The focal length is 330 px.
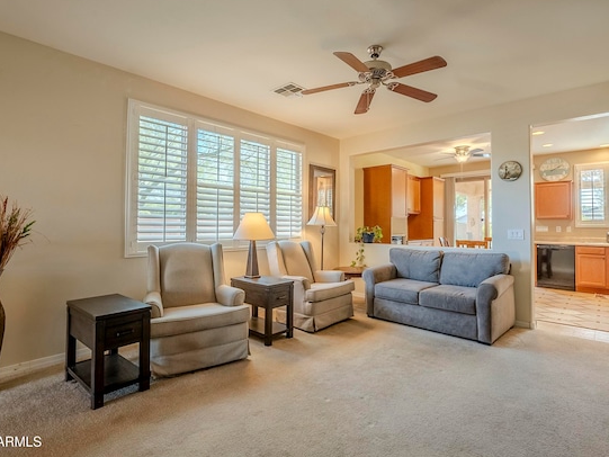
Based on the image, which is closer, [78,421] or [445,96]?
[78,421]

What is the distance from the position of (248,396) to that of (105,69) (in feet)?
11.0

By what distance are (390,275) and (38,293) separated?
395 cm

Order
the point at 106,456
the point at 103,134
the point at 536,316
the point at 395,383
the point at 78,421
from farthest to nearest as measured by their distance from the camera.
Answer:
the point at 536,316, the point at 103,134, the point at 395,383, the point at 78,421, the point at 106,456

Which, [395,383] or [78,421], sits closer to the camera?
[78,421]

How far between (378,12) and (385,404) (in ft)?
9.35

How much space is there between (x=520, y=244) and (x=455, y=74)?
2.22m

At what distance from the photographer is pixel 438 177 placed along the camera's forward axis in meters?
8.00

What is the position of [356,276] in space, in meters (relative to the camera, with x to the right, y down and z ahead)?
(0.80, 0.73, 5.08)

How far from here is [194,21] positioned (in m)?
2.65

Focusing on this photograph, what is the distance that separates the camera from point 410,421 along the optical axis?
214cm

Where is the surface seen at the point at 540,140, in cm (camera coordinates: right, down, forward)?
(414, -155, 564)

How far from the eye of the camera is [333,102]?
4.25m

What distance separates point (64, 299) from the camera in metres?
3.20

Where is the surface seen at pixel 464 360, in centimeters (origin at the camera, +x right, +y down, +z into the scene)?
(150, 123, 307)

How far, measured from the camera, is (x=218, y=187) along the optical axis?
4.26 meters

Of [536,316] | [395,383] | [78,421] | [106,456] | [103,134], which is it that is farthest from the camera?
[536,316]

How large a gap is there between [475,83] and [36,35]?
13.9 ft

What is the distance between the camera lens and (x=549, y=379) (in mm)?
2661

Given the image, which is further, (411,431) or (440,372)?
(440,372)

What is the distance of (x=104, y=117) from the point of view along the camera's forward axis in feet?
11.2

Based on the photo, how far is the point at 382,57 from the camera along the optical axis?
312 cm

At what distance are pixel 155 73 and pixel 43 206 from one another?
5.56ft
